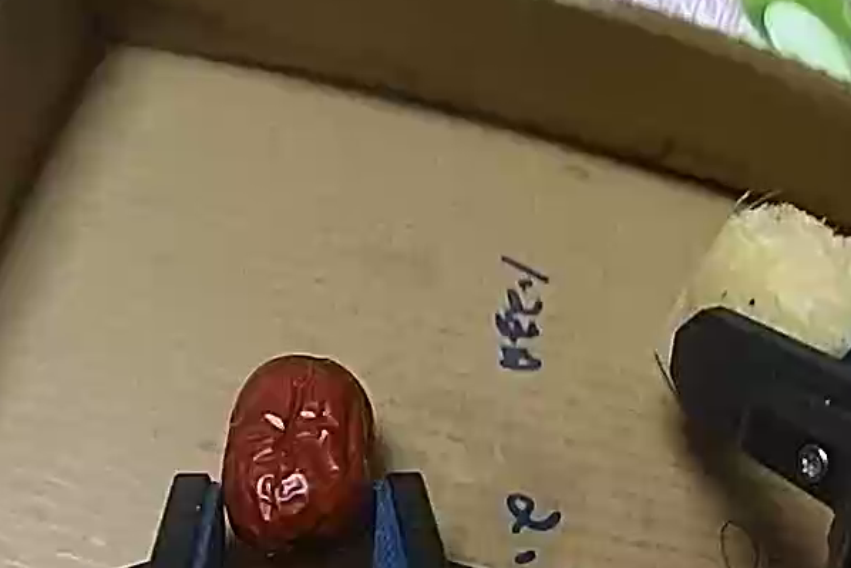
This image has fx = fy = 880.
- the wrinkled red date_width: 2.1 centimetres.
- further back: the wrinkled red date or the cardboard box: The cardboard box.
